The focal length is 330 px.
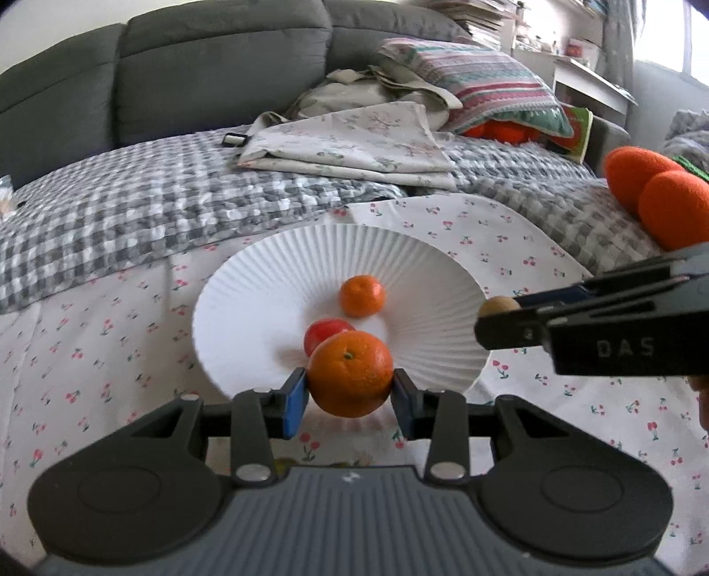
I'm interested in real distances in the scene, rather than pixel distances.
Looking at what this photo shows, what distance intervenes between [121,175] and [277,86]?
0.468m

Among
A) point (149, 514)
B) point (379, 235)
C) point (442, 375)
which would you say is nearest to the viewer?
point (149, 514)

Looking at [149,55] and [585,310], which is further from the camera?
[149,55]

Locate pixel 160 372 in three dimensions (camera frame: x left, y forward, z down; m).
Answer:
(0.146, 0.218, 0.058)

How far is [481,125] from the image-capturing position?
0.616m

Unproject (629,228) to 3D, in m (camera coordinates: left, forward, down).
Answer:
(-0.359, 0.304, -0.088)

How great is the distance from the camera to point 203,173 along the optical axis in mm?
390

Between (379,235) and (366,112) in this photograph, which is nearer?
(379,235)

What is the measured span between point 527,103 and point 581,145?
21.9 cm

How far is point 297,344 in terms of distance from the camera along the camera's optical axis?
24.0cm

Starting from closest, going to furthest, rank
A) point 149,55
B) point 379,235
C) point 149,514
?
point 149,514
point 379,235
point 149,55

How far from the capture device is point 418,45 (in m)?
0.564

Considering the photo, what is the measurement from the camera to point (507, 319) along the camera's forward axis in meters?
0.137

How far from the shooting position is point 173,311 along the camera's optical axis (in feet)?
0.876

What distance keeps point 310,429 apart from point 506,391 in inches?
5.56

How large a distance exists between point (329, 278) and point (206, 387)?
0.140 m

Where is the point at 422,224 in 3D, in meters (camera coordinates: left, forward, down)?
(-0.087, 0.382, -0.087)

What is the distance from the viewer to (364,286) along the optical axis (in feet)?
0.841

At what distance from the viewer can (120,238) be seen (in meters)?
0.307

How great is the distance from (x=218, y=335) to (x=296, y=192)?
0.233 m

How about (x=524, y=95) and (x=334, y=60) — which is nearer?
(x=524, y=95)

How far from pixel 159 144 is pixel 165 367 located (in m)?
0.605

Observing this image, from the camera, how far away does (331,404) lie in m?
0.128
